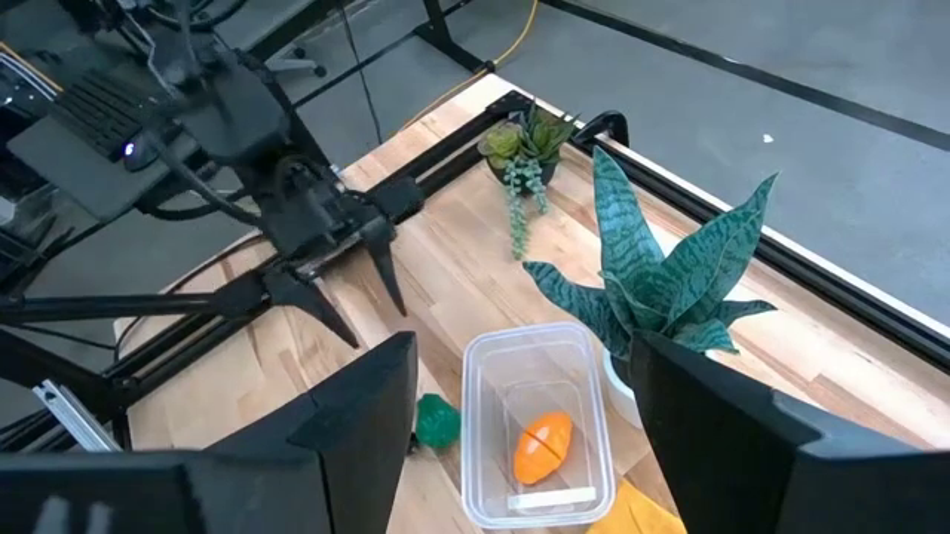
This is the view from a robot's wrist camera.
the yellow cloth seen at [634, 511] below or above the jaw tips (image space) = below
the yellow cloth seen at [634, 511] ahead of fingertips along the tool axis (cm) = 21.6
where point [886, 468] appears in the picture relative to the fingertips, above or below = below
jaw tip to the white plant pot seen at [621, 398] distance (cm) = 35.8
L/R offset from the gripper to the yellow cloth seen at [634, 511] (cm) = 11.8 right
